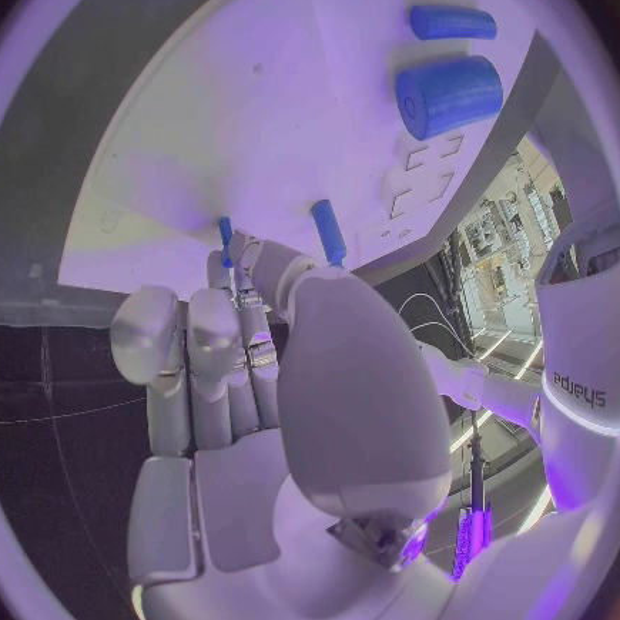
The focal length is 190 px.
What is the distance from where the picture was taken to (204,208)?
0.117m

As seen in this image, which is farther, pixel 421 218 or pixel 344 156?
pixel 421 218

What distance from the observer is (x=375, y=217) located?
0.701 ft

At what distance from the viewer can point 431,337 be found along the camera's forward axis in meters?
0.696

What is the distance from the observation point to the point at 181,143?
0.070 metres

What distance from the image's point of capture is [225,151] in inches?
3.43

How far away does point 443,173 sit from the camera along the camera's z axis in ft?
0.459

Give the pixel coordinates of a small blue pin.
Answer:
[225, 230]

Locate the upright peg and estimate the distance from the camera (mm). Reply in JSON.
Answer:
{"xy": [328, 233], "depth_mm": 143}

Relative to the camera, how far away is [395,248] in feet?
1.190

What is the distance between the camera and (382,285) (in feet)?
2.426

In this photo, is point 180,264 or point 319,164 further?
point 180,264

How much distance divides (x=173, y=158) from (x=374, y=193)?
0.552 ft

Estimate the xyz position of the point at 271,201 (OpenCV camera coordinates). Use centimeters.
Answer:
(-2.9, -6.7, 13.9)

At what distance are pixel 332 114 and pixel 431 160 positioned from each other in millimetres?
98

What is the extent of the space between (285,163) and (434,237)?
44.9 cm

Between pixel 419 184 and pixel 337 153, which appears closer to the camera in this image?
pixel 337 153

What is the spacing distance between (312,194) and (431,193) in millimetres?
121

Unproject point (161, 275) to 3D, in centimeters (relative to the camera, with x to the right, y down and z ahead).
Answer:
(-14.6, -2.8, 15.5)
